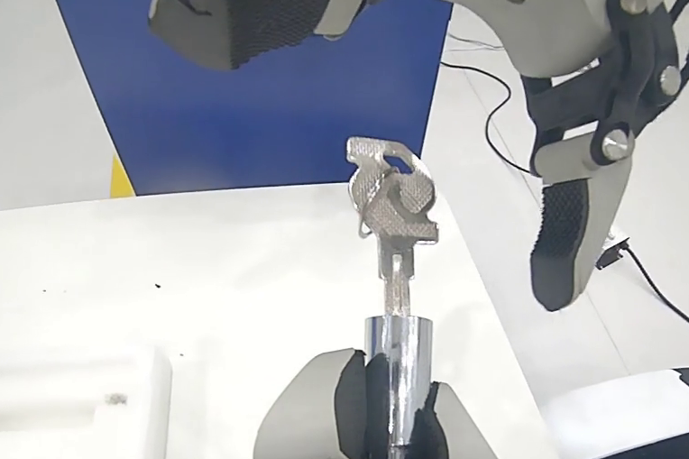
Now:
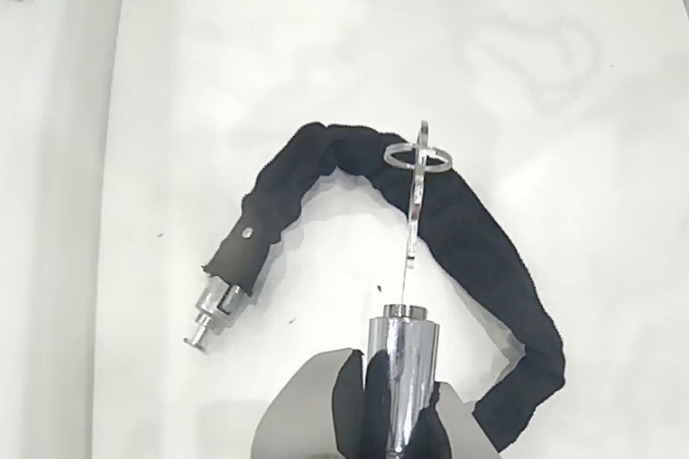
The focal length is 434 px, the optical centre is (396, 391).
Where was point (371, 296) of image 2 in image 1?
out of view
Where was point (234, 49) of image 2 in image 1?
[240, 410]
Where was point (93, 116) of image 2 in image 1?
out of view
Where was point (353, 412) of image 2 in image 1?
on the gripper
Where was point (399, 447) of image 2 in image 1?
moved
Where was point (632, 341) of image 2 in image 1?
out of view
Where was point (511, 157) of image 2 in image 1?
hidden
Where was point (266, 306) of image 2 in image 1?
out of view
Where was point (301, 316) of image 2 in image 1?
out of view
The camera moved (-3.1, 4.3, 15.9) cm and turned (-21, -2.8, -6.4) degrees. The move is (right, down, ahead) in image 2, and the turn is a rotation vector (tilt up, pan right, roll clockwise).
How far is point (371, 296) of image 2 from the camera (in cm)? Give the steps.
In image 1: out of view, so can't triangulate
Depth by eye ≈ 22.0 cm
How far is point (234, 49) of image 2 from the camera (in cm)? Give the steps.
In image 1: (240, 410)
Lens distortion: too large to triangulate
Depth by eye ≈ 22.5 cm
